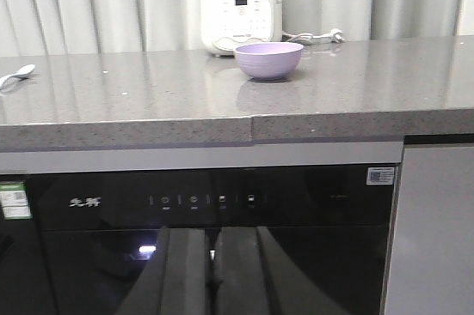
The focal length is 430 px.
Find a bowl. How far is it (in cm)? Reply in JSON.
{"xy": [267, 61], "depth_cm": 77.8}
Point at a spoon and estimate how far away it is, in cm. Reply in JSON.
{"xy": [26, 69], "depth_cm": 97.5}
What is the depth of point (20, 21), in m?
1.25
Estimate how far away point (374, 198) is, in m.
0.68
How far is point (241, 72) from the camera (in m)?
0.90
